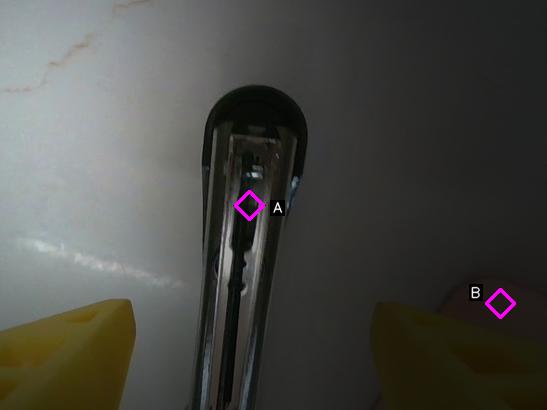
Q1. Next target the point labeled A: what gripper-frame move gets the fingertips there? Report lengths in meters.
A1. Left: 0.001 m, then up: 0.022 m, then forward: 0.019 m.

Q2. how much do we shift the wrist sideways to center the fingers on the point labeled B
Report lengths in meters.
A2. Right: 0.092 m.

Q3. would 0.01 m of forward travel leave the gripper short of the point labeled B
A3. Yes.

